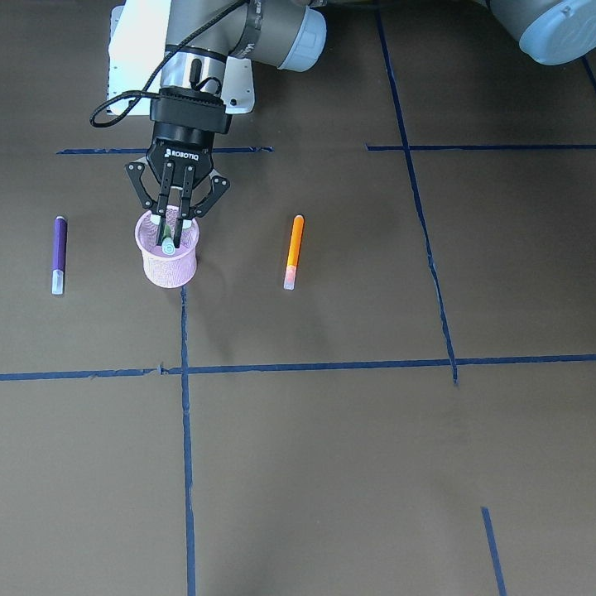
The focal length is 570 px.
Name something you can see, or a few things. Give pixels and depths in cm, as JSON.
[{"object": "purple highlighter pen", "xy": [60, 244], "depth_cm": 90.2}]
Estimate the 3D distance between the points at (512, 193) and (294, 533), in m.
0.685
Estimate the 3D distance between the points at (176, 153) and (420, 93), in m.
0.606
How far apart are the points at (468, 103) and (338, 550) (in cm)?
82.7
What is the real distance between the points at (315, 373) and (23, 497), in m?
0.437
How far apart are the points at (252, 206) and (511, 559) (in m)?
0.632
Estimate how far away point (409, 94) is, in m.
1.071
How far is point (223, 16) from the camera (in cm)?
64.2
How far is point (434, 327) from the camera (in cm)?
88.3
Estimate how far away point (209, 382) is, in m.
0.827
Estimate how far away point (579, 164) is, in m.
1.020
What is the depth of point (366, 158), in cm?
101.3
